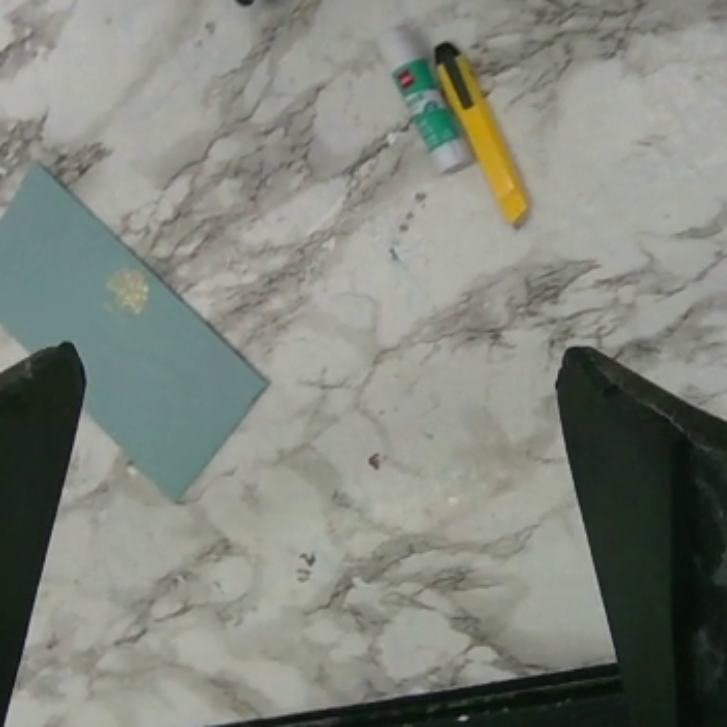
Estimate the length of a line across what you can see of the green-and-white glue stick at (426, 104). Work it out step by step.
Actual size: about 8.6 cm
Edge pixels: (394, 29), (454, 169)
Size in the image = sqrt((454 - 394)^2 + (169 - 29)^2) = 152 px
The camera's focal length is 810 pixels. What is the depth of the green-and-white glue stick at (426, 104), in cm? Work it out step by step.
Depth = focal length * actual size / size in the image = 810 * 8.6 / 152 = 45.8 cm
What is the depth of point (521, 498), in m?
0.45
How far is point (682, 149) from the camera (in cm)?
40.5
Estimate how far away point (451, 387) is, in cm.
45.6
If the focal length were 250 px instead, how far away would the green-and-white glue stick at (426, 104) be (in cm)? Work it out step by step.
Depth = focal length * actual size / size in the image = 250 * 8.6 / 152 = 14.1 cm
